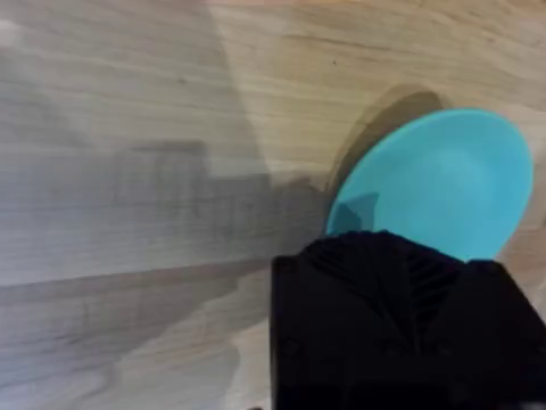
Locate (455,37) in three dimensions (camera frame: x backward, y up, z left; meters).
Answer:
(-0.203, 0.081, -0.088)

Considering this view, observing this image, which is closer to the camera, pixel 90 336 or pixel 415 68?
pixel 90 336

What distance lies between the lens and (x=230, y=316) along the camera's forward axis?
188 mm

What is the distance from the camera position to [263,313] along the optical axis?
7.92 inches

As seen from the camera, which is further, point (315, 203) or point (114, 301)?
point (315, 203)

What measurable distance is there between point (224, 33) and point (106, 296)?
0.328ft

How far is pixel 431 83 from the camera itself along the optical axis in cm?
20.7

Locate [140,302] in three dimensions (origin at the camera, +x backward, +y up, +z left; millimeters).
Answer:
(-157, -37, 51)

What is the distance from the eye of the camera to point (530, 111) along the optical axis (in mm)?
276

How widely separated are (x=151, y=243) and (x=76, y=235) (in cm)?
2.6

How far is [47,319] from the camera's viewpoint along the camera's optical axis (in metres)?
0.138

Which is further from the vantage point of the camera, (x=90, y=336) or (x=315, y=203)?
(x=315, y=203)

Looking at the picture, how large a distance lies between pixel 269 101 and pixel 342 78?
37 millimetres

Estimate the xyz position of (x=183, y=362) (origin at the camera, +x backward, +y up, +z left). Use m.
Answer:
(-0.183, -0.070, 0.040)

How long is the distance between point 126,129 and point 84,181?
0.021 metres

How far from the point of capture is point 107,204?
13.5cm

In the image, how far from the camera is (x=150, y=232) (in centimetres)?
14.8

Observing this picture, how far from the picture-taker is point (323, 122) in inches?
6.91

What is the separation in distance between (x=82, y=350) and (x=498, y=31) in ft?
0.813

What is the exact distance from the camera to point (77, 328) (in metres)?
0.146

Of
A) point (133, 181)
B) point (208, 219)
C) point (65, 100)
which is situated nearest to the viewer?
point (65, 100)

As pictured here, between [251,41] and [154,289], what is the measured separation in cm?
9.8

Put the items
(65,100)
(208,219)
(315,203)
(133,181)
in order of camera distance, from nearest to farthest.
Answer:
1. (65,100)
2. (133,181)
3. (208,219)
4. (315,203)
